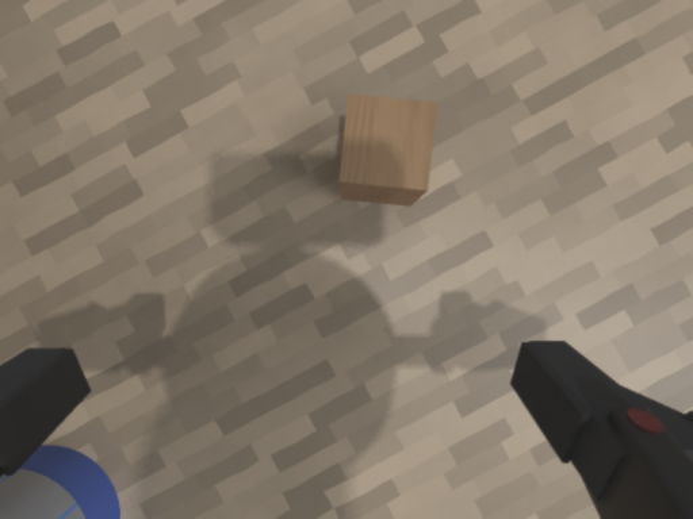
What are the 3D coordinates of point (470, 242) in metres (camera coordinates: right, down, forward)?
(0.053, -0.007, 0.131)

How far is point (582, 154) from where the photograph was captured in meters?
0.13

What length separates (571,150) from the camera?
0.13 meters

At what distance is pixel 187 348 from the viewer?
132mm

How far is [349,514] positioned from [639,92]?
0.714 feet

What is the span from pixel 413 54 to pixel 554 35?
0.06 meters

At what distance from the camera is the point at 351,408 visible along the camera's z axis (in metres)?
0.13

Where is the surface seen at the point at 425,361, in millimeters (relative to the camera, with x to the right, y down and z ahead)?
(34, 44, 131)

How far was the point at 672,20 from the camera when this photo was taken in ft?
0.43

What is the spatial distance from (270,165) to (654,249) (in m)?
0.17

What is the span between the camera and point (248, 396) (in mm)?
132

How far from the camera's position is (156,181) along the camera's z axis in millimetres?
133

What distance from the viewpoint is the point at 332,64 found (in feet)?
0.43

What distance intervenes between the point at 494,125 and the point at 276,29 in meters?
0.10
